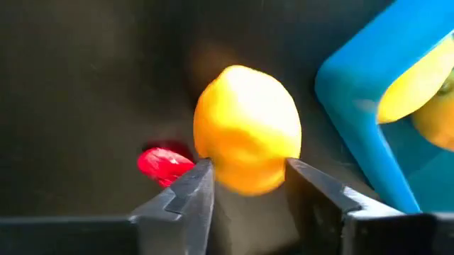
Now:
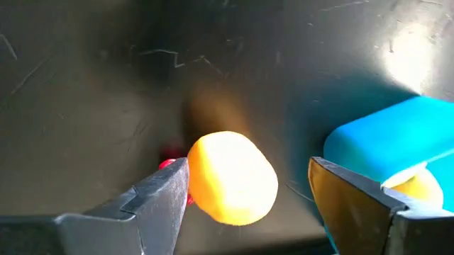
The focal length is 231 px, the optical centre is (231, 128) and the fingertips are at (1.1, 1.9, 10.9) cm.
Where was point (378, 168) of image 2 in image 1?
[369, 88]
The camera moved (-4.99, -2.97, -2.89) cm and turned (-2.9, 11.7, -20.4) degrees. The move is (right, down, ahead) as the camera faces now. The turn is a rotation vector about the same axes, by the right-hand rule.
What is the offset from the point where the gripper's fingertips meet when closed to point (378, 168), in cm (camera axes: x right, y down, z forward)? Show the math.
Same point in image 1: (369, 88)
Lens distortion: small
With the camera's turn undone = (369, 88) rotated by (2.9, -11.7, 20.4) degrees = (319, 119)
Disparity in x = 319 - 378 = -59 px
Pixels from centre = 319 - 231 = 88 px
Depth = (focal length · move right - pixels from centre · move ahead) / disparity = (231 · (-4.99) - 88 · (-2.89)) / (-59) = (-1152.69 - (-254.32)) / (-59) = -898.37 / (-59) = 15.2 cm
Right of the camera = (x - centre x) · depth / focal length = (378 - 231) · 15.2 / 231 = 9.7 cm
Down from the camera = (y - centre y) · depth / focal length = (168 - 128) · 15.2 / 231 = 2.6 cm
Offset = (right, down, depth) - fingertips = (9.7, 2.6, 15.2) - (1.1, 1.9, 10.9) = (8.6, 0.7, 4.3) cm
Between the fingers? no
